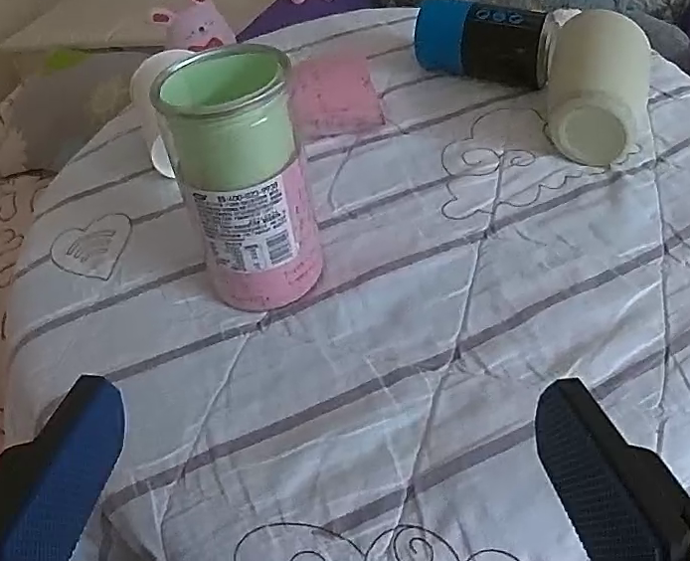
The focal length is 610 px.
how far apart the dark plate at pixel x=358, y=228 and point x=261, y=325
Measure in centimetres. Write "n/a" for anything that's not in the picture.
n/a

Range to the pale green cup at pixel x=596, y=99, in centimetres? Write "n/a" for anything that's not in the picture.
35.6 centimetres.

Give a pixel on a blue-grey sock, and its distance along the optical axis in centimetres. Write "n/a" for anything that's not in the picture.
n/a

Verify: point x=524, y=520 has smaller depth from the camera than point x=490, y=56. True or false?
True.

Which is closer: point x=1, y=32, point x=250, y=356?
Point x=250, y=356.

